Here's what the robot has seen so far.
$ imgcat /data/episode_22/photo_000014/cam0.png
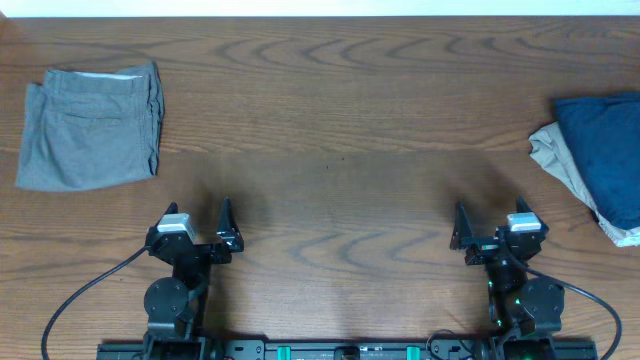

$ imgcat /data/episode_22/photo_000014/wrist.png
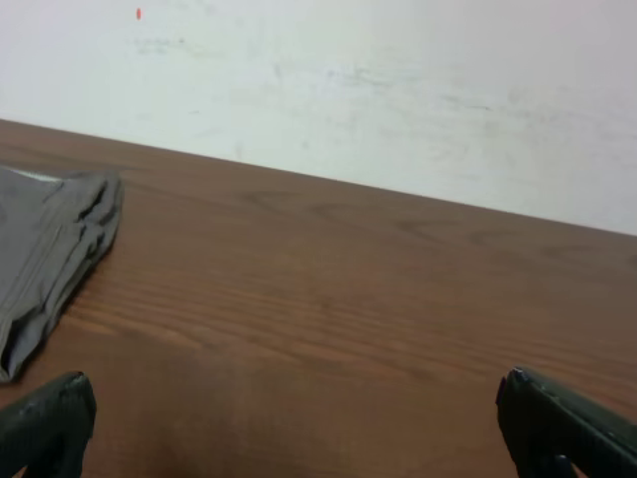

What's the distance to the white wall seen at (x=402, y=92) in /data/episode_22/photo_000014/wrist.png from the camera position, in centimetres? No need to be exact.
56 centimeters

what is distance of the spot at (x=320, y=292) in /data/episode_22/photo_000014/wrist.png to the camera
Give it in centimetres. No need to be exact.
40 centimeters

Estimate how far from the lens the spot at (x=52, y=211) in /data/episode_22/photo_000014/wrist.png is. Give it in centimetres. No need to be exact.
38 centimeters

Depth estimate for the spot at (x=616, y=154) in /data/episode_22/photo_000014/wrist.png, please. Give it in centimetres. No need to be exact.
62 centimeters

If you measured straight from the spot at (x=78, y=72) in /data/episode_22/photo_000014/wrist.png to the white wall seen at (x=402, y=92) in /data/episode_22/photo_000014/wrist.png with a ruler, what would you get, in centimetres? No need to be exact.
42 centimeters

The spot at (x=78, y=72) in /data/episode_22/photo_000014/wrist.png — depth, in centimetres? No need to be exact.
54 centimeters

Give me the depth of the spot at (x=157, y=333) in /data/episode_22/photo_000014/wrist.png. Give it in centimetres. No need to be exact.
31 centimeters

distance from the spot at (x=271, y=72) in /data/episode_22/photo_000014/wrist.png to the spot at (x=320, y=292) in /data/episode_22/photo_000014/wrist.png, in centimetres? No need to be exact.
30 centimeters

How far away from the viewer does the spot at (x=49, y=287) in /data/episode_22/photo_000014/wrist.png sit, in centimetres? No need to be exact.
31 centimeters

